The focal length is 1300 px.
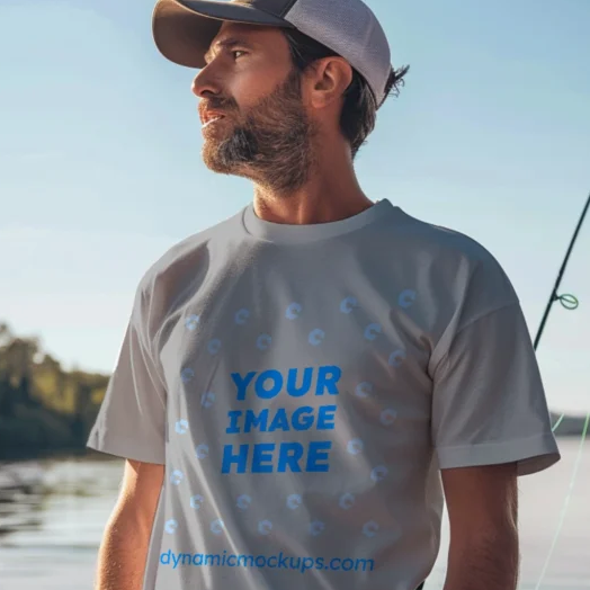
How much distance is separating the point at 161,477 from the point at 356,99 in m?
0.59

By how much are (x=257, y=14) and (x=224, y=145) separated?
0.59 feet

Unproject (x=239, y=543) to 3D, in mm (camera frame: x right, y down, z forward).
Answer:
(-64, 284, 1482)

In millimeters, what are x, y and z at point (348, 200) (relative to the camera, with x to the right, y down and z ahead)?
(70, -123, 1707)

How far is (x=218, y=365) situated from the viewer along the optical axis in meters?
1.58

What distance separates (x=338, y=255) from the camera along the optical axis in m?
1.60

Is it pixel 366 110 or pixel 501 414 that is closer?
pixel 501 414

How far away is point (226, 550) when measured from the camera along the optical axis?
150cm

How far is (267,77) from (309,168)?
135mm

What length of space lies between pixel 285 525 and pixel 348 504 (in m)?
0.08

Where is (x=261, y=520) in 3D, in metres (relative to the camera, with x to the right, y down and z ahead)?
(-0.04, 0.26, 1.49)

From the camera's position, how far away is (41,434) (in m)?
42.7

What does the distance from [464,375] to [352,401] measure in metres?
0.13

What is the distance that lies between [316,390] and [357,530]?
0.55ft

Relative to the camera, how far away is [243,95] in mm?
1719

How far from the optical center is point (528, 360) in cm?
151

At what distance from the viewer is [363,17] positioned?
70.8 inches

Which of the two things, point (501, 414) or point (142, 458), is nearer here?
point (501, 414)

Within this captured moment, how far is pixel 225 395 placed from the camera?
1567mm

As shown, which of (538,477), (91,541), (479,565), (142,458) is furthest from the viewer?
(91,541)

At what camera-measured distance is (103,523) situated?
710 inches

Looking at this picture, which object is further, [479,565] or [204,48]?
[204,48]

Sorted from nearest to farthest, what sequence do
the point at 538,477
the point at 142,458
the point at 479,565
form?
the point at 479,565, the point at 142,458, the point at 538,477
